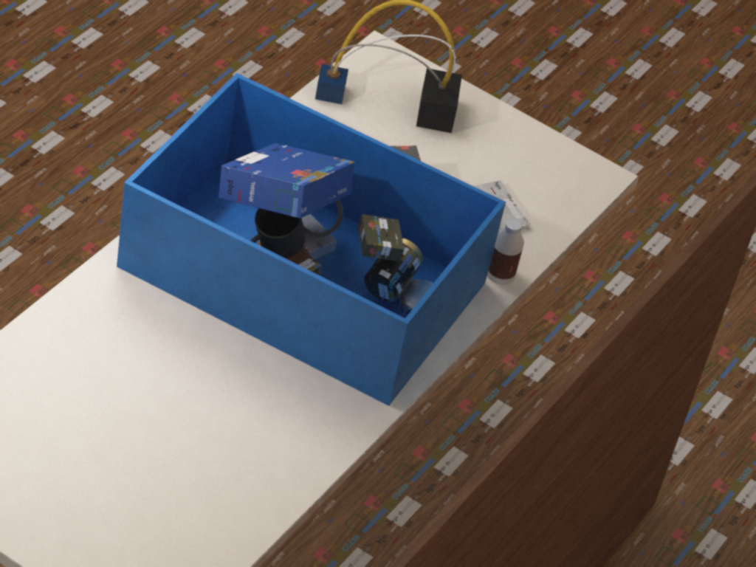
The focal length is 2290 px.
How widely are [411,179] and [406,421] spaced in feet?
3.639

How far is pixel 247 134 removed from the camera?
4.561m

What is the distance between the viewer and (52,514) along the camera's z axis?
12.896ft

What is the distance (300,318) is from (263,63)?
2.148m

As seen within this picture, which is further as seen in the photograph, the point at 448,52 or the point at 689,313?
the point at 448,52

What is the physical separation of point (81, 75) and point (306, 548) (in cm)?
165.4

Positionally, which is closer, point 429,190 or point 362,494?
point 429,190

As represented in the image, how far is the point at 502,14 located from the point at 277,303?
2536 millimetres

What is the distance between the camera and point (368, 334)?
4137 millimetres

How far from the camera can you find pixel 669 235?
19.648ft

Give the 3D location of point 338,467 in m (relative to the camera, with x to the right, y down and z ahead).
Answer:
(-0.071, 0.330, 4.100)

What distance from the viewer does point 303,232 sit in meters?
4.328

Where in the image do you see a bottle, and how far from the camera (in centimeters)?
[506, 254], 443.8 centimeters

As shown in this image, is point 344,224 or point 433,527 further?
point 344,224

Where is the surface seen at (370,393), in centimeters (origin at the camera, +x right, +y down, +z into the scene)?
(-1.4, 20.4, 422.9)

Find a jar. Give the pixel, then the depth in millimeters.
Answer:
[393,273], 4337 millimeters

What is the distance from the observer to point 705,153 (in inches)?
245.84

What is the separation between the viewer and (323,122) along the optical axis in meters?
4.438

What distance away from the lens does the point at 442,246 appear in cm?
447.6
